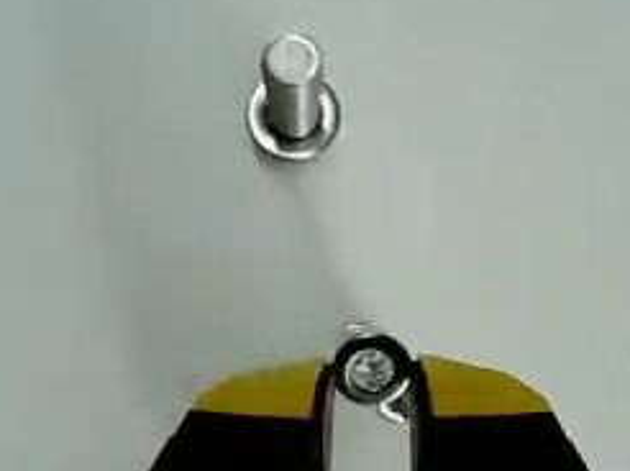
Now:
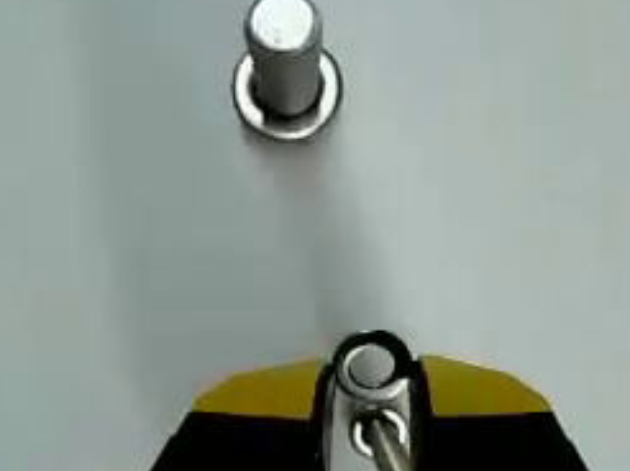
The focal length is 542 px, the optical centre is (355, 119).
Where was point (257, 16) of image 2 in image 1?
[271, 56]
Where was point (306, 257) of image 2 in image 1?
[319, 258]
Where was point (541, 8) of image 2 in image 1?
[500, 27]
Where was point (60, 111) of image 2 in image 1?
[89, 152]
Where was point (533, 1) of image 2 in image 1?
[493, 21]
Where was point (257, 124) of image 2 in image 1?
[268, 146]
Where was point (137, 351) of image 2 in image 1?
[179, 357]
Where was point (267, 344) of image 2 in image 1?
[294, 337]
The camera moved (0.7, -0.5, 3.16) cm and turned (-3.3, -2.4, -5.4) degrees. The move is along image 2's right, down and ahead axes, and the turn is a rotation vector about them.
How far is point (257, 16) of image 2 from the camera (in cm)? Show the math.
Same point in image 1: (271, 56)
Lens distortion: small
Corrected for the turn = (271, 56) rotated by (3.3, 2.4, 5.4) degrees = (301, 18)
Parallax in x = 301 - 257 = 44 px
Pixels from centre = 301 - 355 = -54 px
Depth = (focal length * move right - pixels from centre * move ahead) / parallax = (542 * 0.7 - (-54) * 3.16) / 44 = (379.4 - (-170.64)) / 44 = 550.04 / 44 = 12.5 cm
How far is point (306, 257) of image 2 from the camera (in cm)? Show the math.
Same point in image 1: (319, 258)
Lens distortion: small
Corrected for the turn = (319, 258) rotated by (3.3, 2.4, 5.4) degrees = (331, 222)
Parallax in y = 222 - 257 = -35 px
Pixels from centre = 222 - 119 = 103 px
Depth = (focal length * move down - pixels from centre * move ahead) / parallax = (542 * (-0.5) - 103 * 3.16) / (-35) = (-271 - 325.48) / (-35) = -596.48 / (-35) = 17.0 cm
